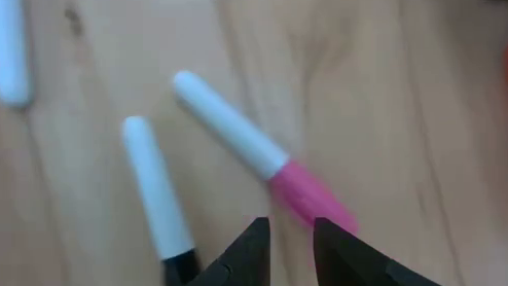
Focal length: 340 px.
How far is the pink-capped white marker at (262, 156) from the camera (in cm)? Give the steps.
True size ≈ 1.2 cm
Endpoints: (253, 167), (275, 143)
Size in pixels = √((275 − 253)² + (167 − 143)²) = 33 px
Depth = focal length × true size ÷ size in pixels = 340 × 1.2 ÷ 33 = 12.4 cm
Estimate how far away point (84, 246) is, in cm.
11.9
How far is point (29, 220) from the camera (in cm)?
11.7
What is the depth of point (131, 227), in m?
0.121
